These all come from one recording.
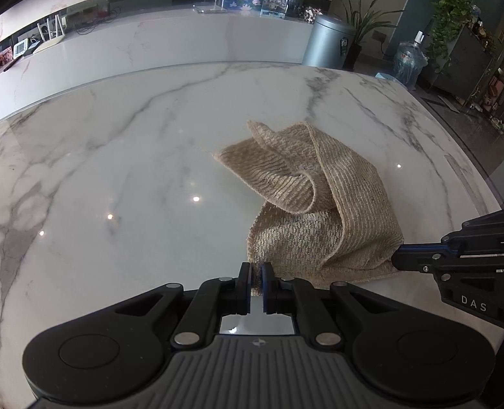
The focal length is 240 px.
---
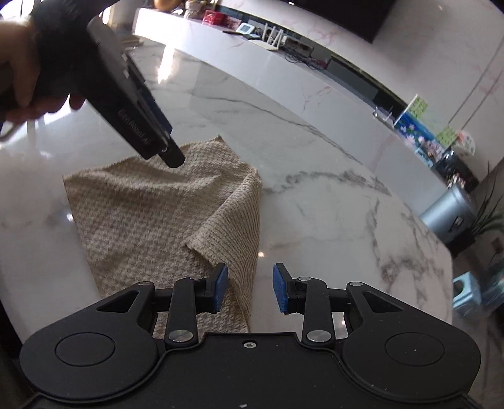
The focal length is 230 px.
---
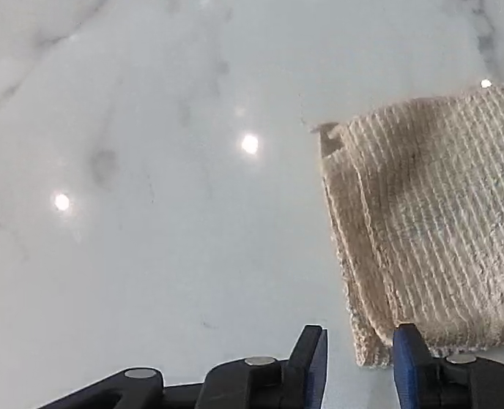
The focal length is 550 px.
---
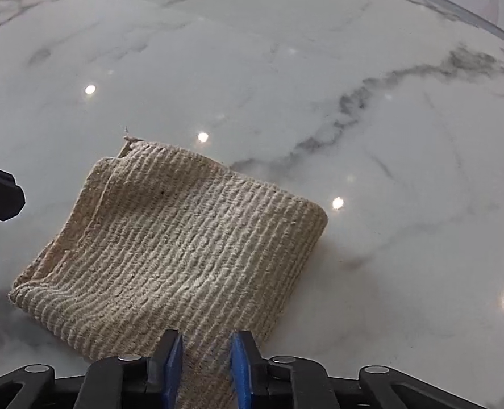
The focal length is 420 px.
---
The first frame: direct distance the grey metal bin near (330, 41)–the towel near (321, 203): 52.7 inches
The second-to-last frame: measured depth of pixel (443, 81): 10.6 inches
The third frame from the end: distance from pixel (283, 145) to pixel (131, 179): 10.0 inches
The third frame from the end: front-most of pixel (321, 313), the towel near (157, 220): pixel (321, 313)
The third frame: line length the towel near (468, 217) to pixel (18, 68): 10.5 inches
